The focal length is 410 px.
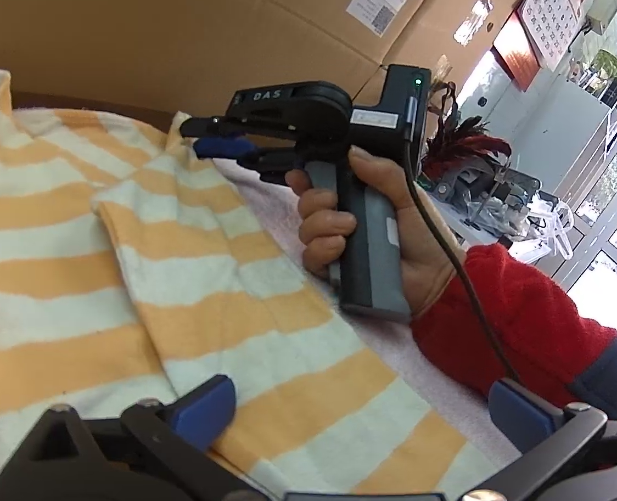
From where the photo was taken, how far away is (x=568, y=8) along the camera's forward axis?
75.3 centimetres

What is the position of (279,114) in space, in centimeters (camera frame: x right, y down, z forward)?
(-2.0, -8.4, 24.7)

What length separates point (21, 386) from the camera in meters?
0.106

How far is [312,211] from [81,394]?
0.178 meters

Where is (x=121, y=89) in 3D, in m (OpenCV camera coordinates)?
(-0.169, -0.143, 0.318)

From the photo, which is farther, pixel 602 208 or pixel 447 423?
pixel 602 208

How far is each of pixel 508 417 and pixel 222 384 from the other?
9.4cm

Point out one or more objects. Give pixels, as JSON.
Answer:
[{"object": "black cable", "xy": [457, 269]}]

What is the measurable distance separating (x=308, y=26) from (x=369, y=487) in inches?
16.15

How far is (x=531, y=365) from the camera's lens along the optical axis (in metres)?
0.222

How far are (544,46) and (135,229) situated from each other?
1026mm

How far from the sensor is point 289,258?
261mm

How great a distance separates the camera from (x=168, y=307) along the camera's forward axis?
0.166 m

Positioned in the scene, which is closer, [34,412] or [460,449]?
[34,412]

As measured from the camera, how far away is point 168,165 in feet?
0.868

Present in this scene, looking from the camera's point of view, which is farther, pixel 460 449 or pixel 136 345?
pixel 460 449

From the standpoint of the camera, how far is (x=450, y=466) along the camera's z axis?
16.5cm

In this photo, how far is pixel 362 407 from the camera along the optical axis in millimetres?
175
